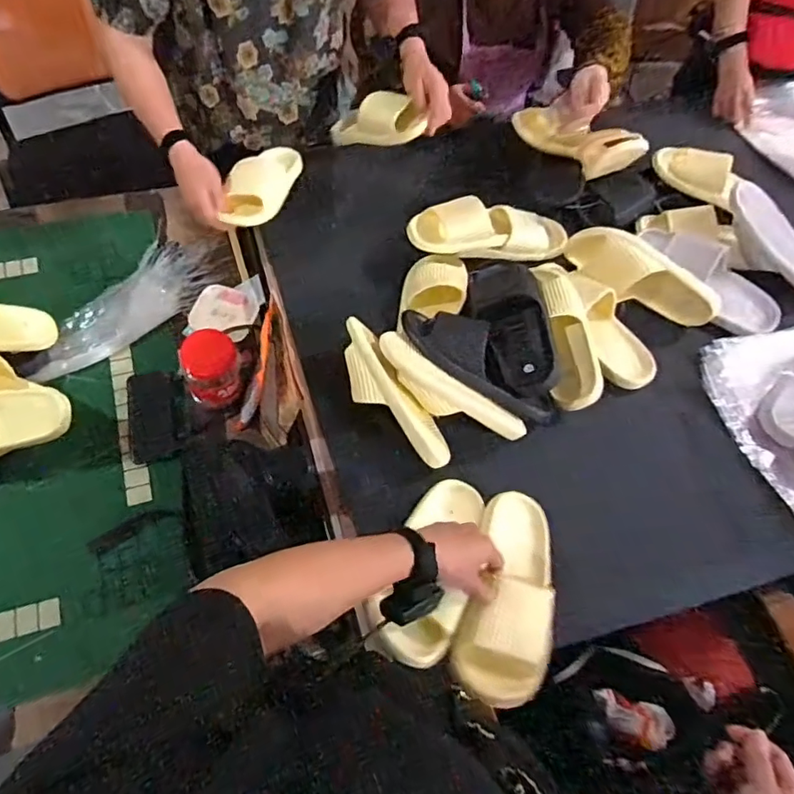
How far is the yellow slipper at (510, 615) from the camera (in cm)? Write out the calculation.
Opposite edges: (536, 501), (486, 705)
Actual size across the line of sight ≈ 25.8 cm
Size in pixels = √((536 − 486)² + (705 − 501)²) = 210 px
Focal length ≈ 540 px
Depth = focal length × actual size / size in pixels = 540 × 25.8 / 210 = 66.3 cm
